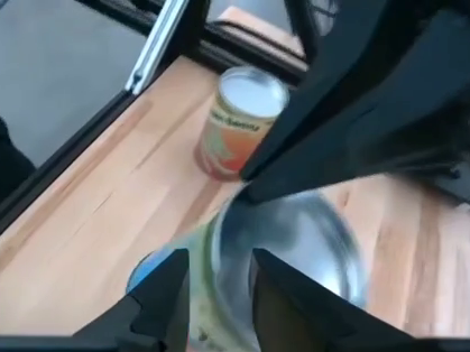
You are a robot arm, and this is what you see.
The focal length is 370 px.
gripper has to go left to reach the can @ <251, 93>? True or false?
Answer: false
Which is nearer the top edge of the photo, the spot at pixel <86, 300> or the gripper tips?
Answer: the gripper tips
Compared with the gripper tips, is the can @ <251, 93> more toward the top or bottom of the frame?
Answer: top
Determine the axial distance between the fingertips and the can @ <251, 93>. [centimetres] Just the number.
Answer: 25.3
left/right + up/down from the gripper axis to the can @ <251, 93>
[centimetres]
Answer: right: 5.0, up: 3.3
